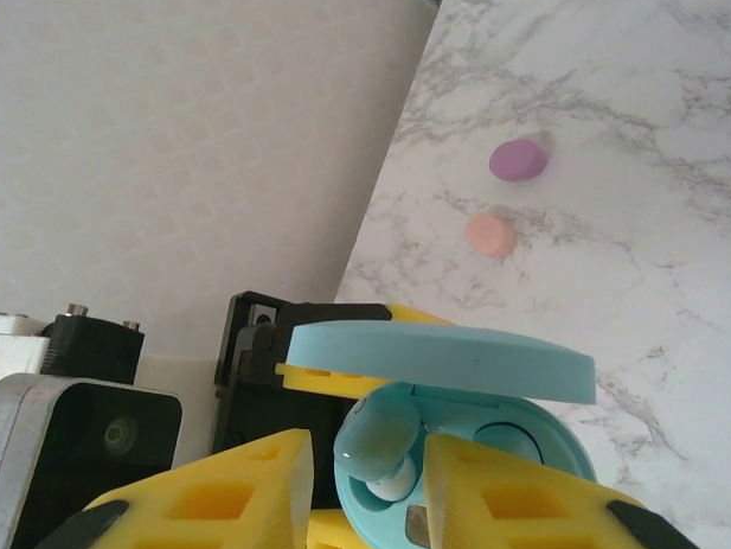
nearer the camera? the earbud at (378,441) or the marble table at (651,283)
earbud
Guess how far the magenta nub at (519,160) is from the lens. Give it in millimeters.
493
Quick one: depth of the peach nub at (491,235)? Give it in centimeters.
49.6
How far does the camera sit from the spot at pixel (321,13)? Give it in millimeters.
694
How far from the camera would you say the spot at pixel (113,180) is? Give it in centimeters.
58.7
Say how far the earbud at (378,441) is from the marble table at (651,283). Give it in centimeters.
37.0
